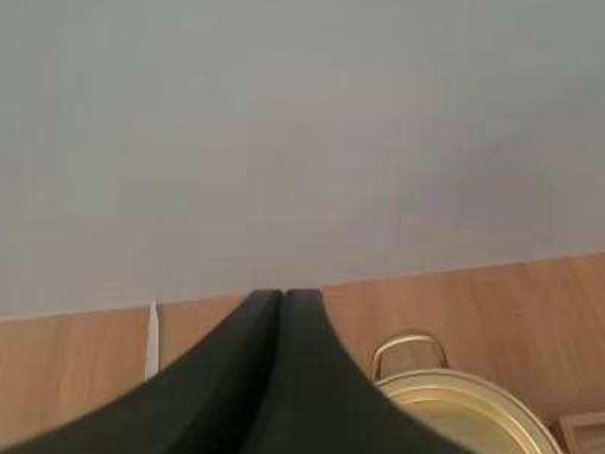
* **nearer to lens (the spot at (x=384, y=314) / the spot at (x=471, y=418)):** the spot at (x=471, y=418)
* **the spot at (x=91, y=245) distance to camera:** 47.1cm
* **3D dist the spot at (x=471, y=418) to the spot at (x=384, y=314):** 14.5cm
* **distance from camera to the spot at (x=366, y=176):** 41.9cm
